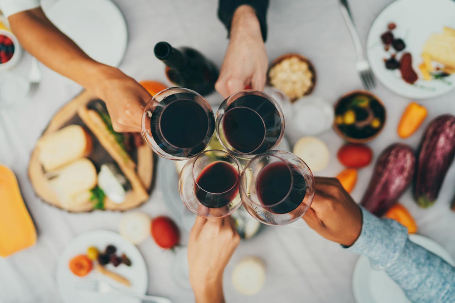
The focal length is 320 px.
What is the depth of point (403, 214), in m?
0.716
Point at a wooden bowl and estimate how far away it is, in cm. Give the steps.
Pixel: (354, 139)
Opposite edges: (353, 142), (364, 90)
Span in pixels = sqrt((364 - 353)^2 + (142 - 90)^2) = 53 px
Physical span: about 11.7 cm
Distance from the camera = focal length * physical span / span in pixels = 320 * 11.7 / 53 = 70.6 cm
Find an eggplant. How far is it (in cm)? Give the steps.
Pixel: (389, 178)
Opposite edges: (372, 213), (407, 145)
Span in pixels = sqrt((407 - 372)^2 + (213 - 145)^2) = 76 px
Physical span: about 16.8 cm
Distance from the camera = focal length * physical span / span in pixels = 320 * 16.8 / 76 = 70.7 cm
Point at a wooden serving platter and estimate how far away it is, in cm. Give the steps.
Pixel: (97, 156)
Opposite edges: (46, 128), (149, 189)
Span in pixels = sqrt((149 - 46)^2 + (189 - 128)^2) = 120 px
Physical span: about 29.3 cm
Distance from the camera = focal length * physical span / span in pixels = 320 * 29.3 / 120 = 78.1 cm
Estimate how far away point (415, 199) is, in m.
0.726
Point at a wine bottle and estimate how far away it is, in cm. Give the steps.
Pixel: (187, 67)
Opposite edges: (154, 46), (214, 85)
Span in pixels = sqrt((214 - 154)^2 + (85 - 46)^2) = 72 px
Physical span: about 14.9 cm
Distance from the camera = focal length * physical span / span in pixels = 320 * 14.9 / 72 = 66.2 cm
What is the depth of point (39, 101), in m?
0.817
